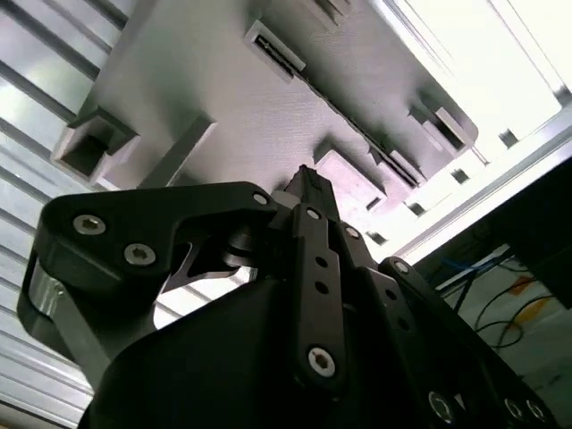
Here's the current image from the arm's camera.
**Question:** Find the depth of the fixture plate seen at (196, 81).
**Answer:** In this image, the depth of the fixture plate seen at (196, 81) is roughly 22.6 centimetres.

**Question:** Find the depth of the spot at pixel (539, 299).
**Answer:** In this image, the depth of the spot at pixel (539, 299) is roughly 129.2 centimetres.

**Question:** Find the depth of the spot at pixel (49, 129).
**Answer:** In this image, the depth of the spot at pixel (49, 129) is roughly 25.4 centimetres.

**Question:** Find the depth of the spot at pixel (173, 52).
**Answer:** In this image, the depth of the spot at pixel (173, 52) is roughly 21.8 centimetres.

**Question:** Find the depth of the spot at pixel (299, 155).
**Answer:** In this image, the depth of the spot at pixel (299, 155) is roughly 25.0 centimetres.

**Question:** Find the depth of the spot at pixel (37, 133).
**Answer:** In this image, the depth of the spot at pixel (37, 133) is roughly 25.6 centimetres.

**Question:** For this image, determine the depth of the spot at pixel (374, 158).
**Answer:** The estimated depth of the spot at pixel (374, 158) from the camera is 23.8 centimetres.

